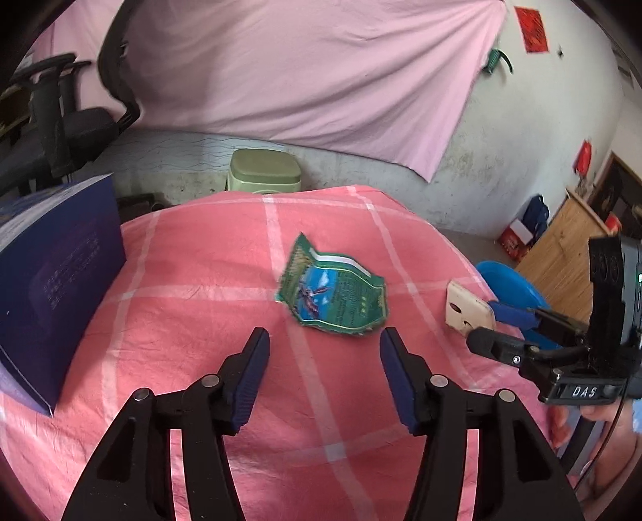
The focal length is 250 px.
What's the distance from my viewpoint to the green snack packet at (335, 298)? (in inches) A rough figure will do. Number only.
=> 6
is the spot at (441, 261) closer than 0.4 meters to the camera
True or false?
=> true
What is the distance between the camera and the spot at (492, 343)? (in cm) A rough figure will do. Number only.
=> 12
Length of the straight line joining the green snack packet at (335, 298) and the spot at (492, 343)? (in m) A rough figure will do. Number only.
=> 0.10
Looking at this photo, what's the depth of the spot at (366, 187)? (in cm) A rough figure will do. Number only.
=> 28
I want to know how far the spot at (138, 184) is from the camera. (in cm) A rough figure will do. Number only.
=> 76
